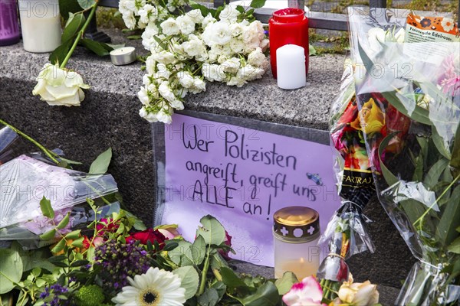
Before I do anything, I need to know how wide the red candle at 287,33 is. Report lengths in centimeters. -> 6.9 cm or so.
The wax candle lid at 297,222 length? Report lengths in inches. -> It measures roughly 2.8 in.
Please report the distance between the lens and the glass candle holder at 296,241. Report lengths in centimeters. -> Roughly 164.1 cm.
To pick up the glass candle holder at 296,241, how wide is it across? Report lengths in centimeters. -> I'd estimate 6.8 cm.
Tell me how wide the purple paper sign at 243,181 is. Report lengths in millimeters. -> I'd put it at 307 mm.
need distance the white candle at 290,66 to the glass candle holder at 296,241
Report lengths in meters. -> Around 0.316 m.
